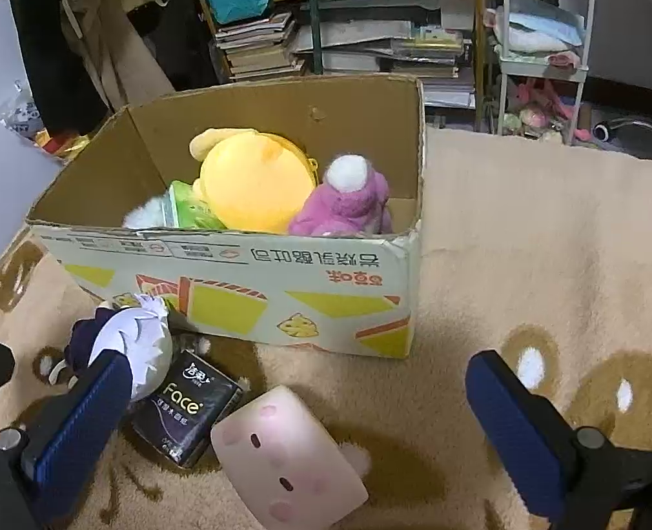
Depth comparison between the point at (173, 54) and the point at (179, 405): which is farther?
The point at (173, 54).
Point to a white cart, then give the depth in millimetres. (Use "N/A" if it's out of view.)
(543, 24), 623 millimeters
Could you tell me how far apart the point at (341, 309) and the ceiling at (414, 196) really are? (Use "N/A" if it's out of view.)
N/A
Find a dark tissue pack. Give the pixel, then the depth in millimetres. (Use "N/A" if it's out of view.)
(188, 408), 219 millimeters
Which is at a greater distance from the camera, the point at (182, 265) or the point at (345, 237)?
The point at (182, 265).
